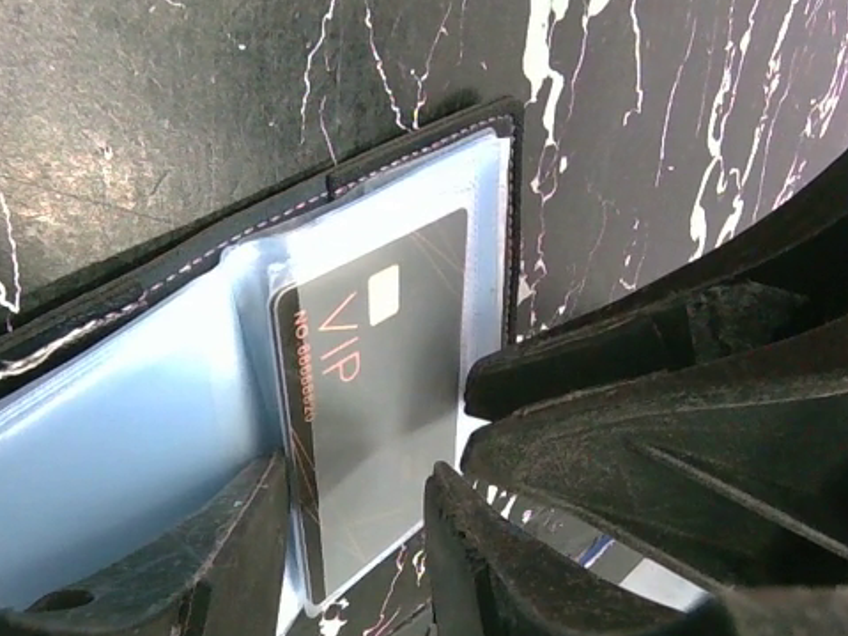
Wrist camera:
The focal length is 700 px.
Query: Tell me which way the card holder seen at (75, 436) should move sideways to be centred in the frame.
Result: Right
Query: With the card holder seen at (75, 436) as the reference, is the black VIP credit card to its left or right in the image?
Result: Right
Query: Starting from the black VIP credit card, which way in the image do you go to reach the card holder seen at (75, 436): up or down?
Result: Down
